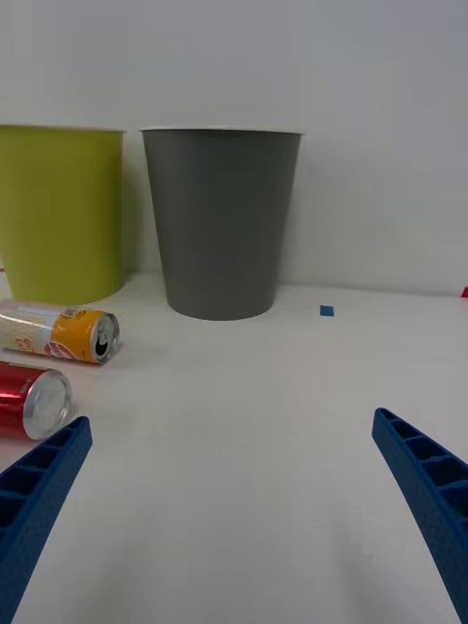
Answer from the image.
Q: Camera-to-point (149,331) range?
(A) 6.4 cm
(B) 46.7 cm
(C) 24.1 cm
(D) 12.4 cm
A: B
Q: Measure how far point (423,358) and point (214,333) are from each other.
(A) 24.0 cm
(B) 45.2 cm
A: A
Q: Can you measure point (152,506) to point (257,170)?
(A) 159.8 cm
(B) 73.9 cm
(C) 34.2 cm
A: C
